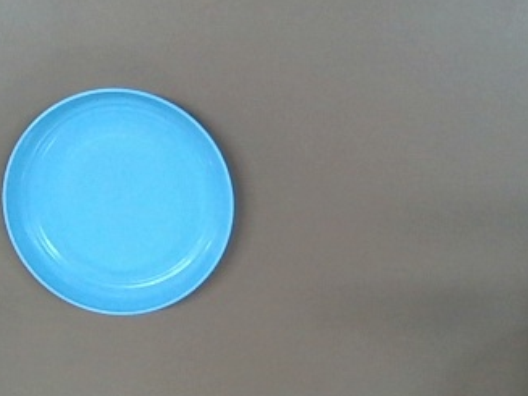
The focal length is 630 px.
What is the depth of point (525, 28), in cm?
51.3
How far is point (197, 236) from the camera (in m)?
0.555
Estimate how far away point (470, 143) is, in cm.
53.5
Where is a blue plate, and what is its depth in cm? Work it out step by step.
Location: (118, 202)
Endpoints: (2, 202), (234, 202)
Size in the image = 234 − 2 = 232 px
True size ≈ 20.3 cm
Depth = focal length × true size / size in the image = 630 × 20.3 / 232 = 55.1 cm
